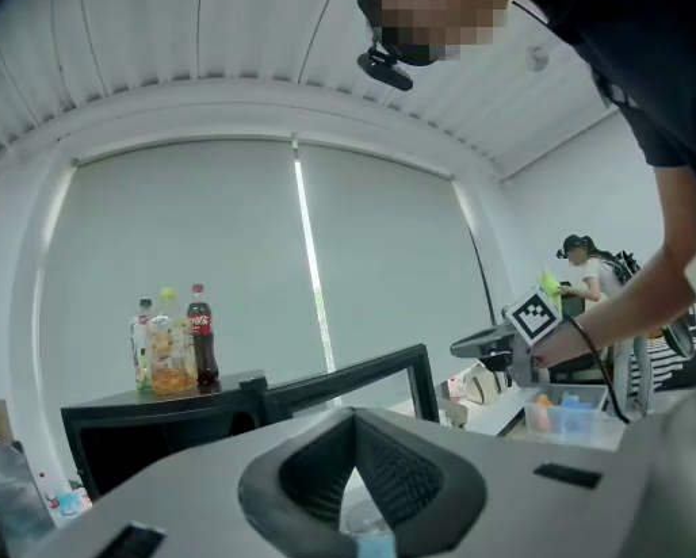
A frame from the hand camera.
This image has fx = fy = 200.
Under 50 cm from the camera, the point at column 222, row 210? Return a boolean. false
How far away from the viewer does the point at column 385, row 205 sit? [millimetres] 1567 mm
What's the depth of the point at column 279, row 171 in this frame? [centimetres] 130.1 cm
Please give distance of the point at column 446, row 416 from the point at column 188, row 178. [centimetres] 216.1 cm
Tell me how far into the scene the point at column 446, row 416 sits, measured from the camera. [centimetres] 99.3 cm
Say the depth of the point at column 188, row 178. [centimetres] 104.8 cm
